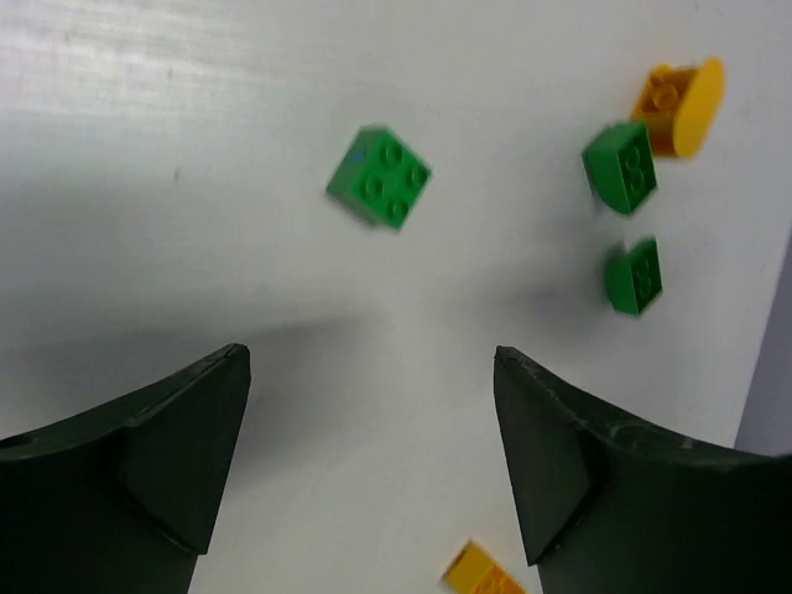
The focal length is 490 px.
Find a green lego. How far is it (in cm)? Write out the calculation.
Location: (380, 178)
Edge pixels: (346, 155), (417, 197)
Size in the image = √((417 − 346)² + (197 − 155)²) = 82 px
Real size ≈ 3.5 cm
Depth = focal length × real size ÷ size in the image = 490 × 3.5 ÷ 82 = 20.9 cm
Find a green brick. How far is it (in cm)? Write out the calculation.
Location: (634, 284)
Edge pixels: (605, 281), (659, 275)
Size in the image = √((659 − 605)² + (281 − 275)²) = 54 px
Real size ≈ 3.8 cm
Depth = focal length × real size ÷ size in the image = 490 × 3.8 ÷ 54 = 34.5 cm
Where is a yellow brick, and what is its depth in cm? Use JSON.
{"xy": [474, 574], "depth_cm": 31.6}
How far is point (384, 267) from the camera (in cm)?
23.2
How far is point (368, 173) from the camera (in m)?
0.19
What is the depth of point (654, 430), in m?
0.08
